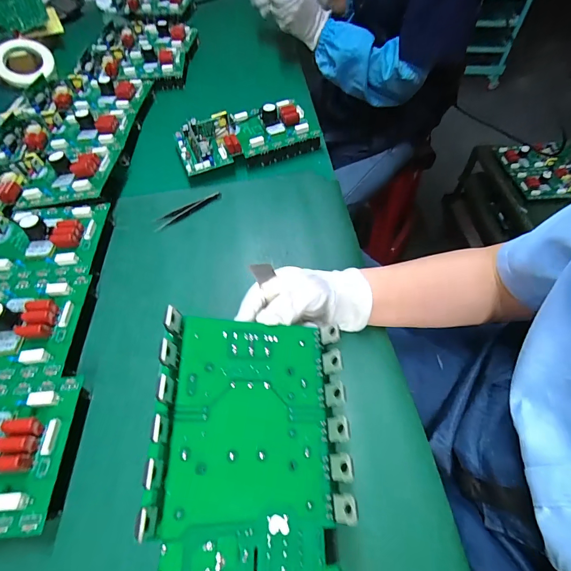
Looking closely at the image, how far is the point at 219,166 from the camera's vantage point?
1.748 feet

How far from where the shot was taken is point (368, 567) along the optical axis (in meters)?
0.267

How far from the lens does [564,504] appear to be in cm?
25.8

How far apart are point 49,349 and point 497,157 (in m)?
1.271

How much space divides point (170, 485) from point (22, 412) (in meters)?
0.203

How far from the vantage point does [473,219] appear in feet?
4.274

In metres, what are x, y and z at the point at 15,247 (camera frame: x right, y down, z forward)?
(-0.343, -0.048, 0.434)

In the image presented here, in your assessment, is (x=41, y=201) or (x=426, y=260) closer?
(x=426, y=260)

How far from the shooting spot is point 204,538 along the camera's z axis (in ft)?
0.655

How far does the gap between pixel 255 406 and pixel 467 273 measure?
11.10 inches

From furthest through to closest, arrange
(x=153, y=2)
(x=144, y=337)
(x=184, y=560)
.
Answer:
(x=153, y=2) > (x=144, y=337) > (x=184, y=560)

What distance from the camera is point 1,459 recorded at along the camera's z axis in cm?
28.0

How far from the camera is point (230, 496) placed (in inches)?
8.36

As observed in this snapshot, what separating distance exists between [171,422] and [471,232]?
1.387 m

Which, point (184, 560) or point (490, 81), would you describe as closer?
point (184, 560)

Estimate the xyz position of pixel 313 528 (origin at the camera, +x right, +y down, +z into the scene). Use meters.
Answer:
(0.018, 0.155, 0.217)

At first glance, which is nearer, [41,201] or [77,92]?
[41,201]

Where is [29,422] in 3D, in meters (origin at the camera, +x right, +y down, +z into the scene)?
(-0.223, 0.119, 0.297)

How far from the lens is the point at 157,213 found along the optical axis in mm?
505

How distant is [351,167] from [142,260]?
1.995ft

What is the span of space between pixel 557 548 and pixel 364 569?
141mm

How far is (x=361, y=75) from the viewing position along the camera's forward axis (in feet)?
2.342

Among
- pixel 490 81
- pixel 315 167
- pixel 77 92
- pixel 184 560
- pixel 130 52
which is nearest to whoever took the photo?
pixel 184 560
